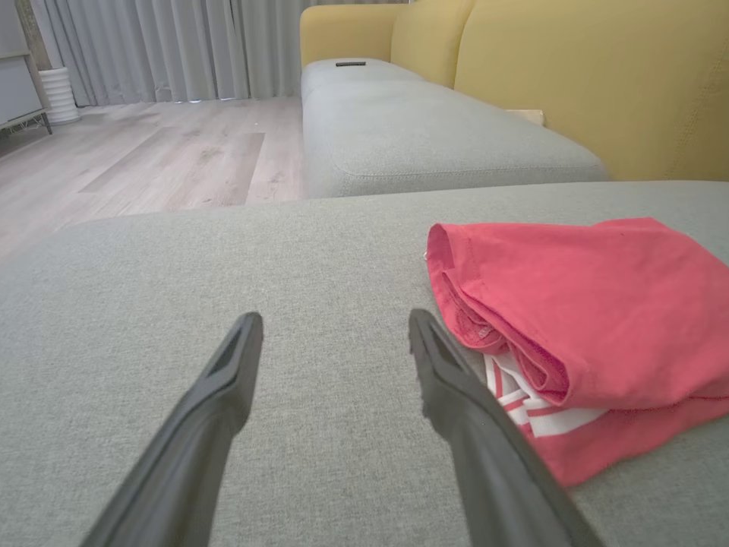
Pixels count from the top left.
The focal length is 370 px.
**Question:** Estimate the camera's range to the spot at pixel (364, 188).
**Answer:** 66.5 centimeters

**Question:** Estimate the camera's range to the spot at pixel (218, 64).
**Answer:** 327.7 centimeters

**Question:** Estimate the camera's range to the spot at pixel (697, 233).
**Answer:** 37.9 centimeters

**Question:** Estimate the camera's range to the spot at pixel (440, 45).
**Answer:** 168.3 centimeters

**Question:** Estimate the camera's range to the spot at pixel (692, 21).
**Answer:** 63.0 centimeters

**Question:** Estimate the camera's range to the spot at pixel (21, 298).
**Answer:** 28.7 centimeters

